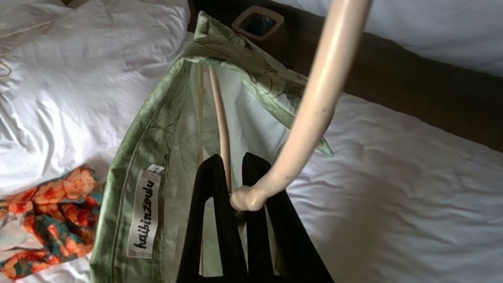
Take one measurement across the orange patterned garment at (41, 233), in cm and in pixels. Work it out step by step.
Real size: about 22.4 cm
Endpoints: (24, 191), (54, 265)
Apparent size = sqrt((54 - 24)^2 + (265 - 191)^2) = 80 px
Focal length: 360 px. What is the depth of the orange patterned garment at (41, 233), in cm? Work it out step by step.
Depth = focal length * real size / apparent size = 360 * 22.4 / 80 = 100.8 cm
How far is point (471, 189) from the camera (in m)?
0.742
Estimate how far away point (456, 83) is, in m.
1.500
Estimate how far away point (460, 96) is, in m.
1.471
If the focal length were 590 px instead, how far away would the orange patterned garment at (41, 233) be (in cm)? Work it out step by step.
Depth = focal length * real size / apparent size = 590 * 22.4 / 80 = 165.2 cm
